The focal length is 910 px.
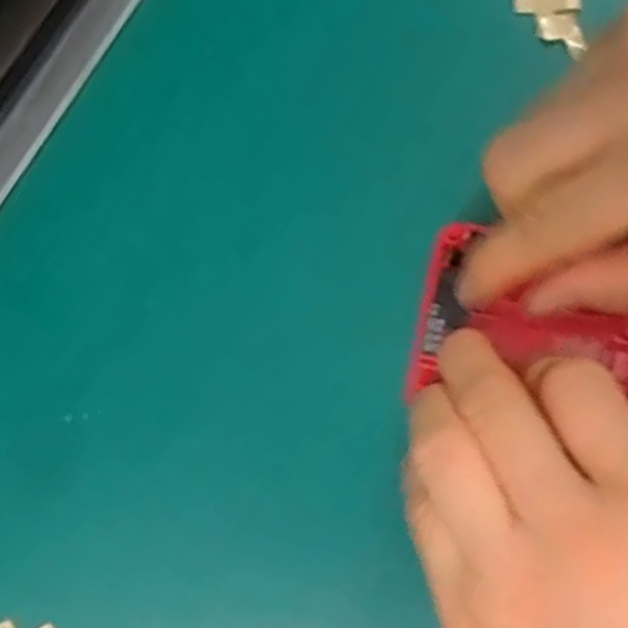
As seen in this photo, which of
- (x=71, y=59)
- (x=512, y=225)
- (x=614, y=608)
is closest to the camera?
(x=614, y=608)

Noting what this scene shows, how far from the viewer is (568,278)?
0.806 ft

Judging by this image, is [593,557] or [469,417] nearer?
[593,557]

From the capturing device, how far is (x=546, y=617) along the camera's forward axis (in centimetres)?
20.3

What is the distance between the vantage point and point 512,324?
26.9cm

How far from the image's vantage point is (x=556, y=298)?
9.86 inches

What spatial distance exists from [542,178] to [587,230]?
0.063ft

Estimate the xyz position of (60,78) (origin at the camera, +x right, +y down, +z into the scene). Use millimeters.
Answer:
(-84, -79, 310)

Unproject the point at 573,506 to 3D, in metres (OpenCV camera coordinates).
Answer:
(0.060, 0.044, 0.207)

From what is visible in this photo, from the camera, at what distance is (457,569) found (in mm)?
216

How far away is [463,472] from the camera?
21.7cm

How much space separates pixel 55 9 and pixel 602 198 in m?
0.202

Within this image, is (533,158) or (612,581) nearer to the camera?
(612,581)

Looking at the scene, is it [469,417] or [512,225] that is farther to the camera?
[512,225]

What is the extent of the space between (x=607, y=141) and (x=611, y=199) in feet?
0.048

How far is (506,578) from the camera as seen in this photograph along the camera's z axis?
0.208 meters

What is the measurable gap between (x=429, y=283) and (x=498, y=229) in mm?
33

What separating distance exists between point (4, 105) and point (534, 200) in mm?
181

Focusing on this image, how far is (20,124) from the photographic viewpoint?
0.309m

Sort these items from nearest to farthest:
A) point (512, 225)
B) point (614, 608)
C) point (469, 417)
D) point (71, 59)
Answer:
point (614, 608) < point (469, 417) < point (512, 225) < point (71, 59)

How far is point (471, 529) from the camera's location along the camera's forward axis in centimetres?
21.4

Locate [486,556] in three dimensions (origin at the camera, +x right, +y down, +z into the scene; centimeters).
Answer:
(4.0, 5.6, 21.1)
